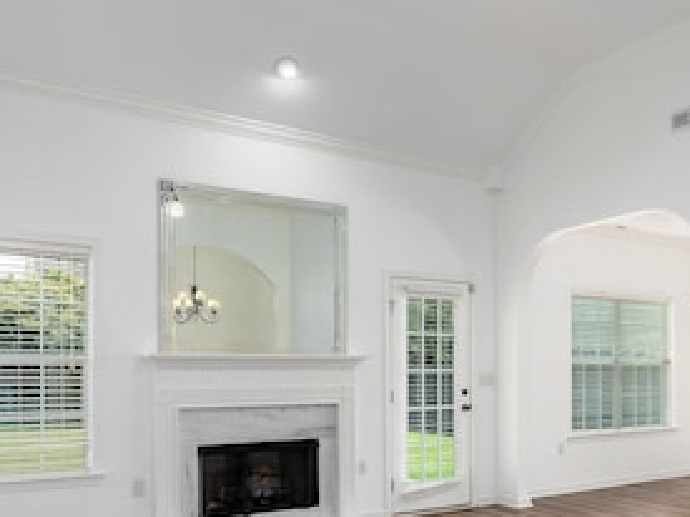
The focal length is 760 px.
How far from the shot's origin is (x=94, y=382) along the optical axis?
18.5ft

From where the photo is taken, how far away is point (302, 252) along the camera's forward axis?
261 inches

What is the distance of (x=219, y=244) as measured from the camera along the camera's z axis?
6.28 meters

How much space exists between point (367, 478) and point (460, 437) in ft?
3.34

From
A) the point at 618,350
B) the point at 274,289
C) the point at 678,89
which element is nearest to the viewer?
the point at 678,89

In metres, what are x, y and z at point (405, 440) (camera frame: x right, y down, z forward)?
(0.54, 1.62, 6.65)

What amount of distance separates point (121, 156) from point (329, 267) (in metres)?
1.74

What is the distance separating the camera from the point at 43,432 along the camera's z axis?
5.49 m

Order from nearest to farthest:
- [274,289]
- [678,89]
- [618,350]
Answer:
[678,89]
[274,289]
[618,350]

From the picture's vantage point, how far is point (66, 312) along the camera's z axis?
18.7 feet

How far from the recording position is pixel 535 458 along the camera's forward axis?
7248 mm

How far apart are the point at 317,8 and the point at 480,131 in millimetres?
1947

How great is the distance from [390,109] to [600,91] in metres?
1.73

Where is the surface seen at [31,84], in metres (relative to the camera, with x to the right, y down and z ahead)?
(-1.98, -1.10, 5.73)

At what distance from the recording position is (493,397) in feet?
23.4

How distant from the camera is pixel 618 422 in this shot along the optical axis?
8067mm

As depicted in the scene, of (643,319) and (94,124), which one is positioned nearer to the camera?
(94,124)

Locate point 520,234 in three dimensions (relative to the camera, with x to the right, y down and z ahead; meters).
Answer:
(1.66, -0.23, 7.04)

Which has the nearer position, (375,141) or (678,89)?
(678,89)

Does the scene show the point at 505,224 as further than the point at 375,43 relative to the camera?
Yes

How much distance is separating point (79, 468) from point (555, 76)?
188 inches

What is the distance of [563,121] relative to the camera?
6.55m

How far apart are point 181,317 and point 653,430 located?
539 cm
